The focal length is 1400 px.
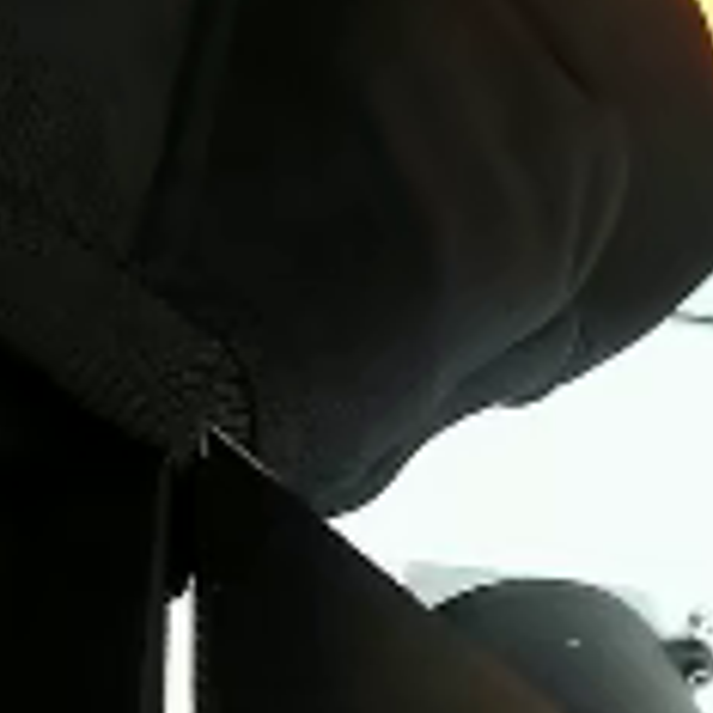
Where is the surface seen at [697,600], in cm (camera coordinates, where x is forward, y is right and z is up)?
(48.0, 11.1, -8.0)

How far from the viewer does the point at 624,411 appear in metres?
0.447

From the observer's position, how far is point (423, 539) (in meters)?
0.453

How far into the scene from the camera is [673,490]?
0.461 metres

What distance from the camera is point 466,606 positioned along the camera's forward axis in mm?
454

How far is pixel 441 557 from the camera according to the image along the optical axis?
17.96 inches

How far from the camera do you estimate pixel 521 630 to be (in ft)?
1.436

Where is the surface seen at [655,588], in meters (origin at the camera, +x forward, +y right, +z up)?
(0.475, 0.096, -0.075)

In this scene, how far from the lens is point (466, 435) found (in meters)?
0.442

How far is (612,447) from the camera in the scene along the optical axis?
45.1 centimetres

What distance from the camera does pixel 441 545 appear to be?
17.90 inches
